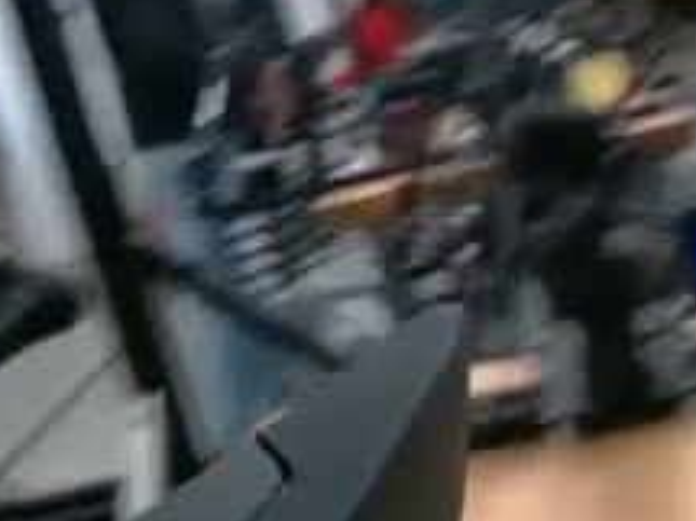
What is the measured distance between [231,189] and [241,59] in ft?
0.965

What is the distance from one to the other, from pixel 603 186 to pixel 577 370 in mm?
241

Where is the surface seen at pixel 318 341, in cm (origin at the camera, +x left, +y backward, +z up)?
(1.9, -86.0, -6.3)

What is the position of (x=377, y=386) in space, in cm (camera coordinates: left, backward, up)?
(-0.3, -8.4, -1.0)

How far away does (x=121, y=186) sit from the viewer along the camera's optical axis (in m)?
0.857

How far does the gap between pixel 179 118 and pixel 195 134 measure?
7.8 centimetres

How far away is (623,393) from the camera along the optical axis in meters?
0.813

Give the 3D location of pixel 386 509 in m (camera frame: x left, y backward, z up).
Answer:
(-0.003, -0.072, -0.016)

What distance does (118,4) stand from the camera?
95.52 inches

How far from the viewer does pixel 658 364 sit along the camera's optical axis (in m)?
0.811

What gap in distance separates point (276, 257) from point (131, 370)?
4.618ft

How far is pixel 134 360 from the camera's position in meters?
0.880

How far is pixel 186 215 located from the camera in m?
2.318

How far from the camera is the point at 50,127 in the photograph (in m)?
0.843

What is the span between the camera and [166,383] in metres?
0.886

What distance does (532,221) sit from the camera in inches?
25.19
